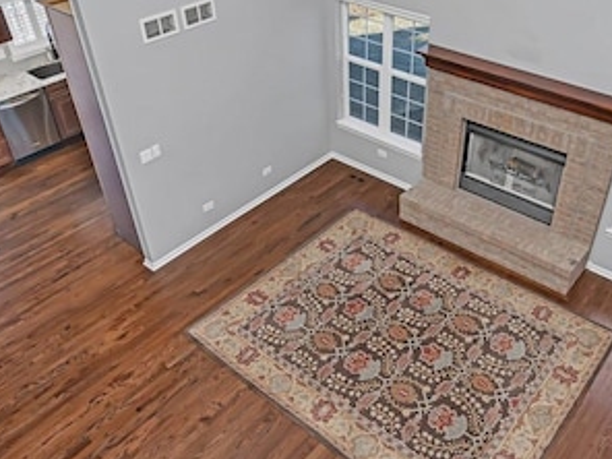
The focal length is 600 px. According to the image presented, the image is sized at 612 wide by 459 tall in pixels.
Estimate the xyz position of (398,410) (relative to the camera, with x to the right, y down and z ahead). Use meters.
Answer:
(0.75, 1.43, 4.70)

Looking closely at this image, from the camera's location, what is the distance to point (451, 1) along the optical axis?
530cm

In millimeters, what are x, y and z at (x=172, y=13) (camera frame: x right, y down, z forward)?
(-1110, -1847, 5161)

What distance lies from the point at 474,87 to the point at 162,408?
12.8 feet

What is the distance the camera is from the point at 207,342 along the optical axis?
538 cm

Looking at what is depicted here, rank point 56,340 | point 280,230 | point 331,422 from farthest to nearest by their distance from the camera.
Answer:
point 280,230 > point 56,340 > point 331,422

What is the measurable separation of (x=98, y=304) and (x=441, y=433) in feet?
11.1

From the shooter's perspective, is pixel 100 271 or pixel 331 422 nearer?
pixel 331 422

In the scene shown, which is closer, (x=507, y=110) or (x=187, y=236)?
(x=507, y=110)

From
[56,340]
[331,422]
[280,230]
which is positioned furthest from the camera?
[280,230]

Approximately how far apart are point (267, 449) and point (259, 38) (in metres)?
3.83

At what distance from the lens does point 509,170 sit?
579cm

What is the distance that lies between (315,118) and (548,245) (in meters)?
3.10

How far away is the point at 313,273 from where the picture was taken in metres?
5.95

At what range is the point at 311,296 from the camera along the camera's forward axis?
5.72 metres

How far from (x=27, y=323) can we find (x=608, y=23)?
562 cm

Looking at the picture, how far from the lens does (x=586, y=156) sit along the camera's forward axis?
5.01m

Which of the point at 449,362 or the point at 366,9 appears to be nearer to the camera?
the point at 449,362

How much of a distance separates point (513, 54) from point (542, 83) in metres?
0.39

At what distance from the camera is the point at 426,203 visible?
6137 millimetres

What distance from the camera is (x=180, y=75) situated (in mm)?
5490

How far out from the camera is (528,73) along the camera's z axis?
201 inches

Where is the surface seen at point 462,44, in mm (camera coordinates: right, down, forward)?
(1490, -1752, 5444)
